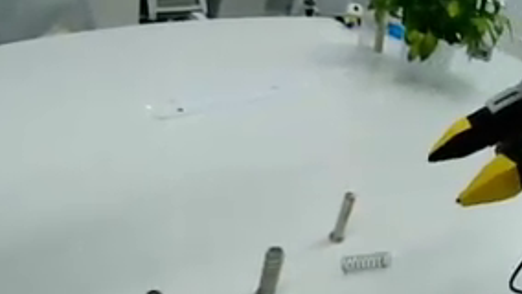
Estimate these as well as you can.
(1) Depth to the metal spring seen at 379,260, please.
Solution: 0.370 m
